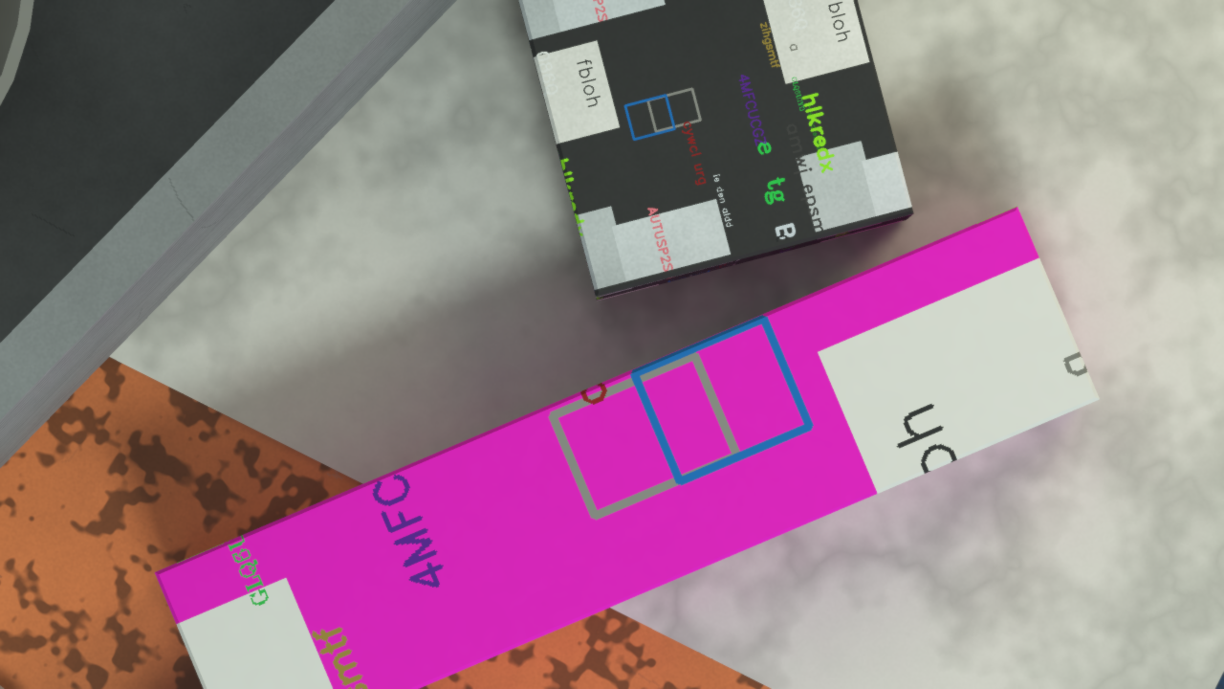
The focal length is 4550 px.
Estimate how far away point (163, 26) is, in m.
1.038
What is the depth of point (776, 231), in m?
1.011
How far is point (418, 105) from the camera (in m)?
1.040
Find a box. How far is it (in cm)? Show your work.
Location: (642, 476)
Opposite edges: (195, 669), (1058, 303)
Apparent span = √((1058 - 195)² + (669 - 303)²) = 937 px
Actual span ≈ 20.6 cm
Depth = focal length · actual span / apparent span = 4550 · 20.6 / 937 = 100.0 cm
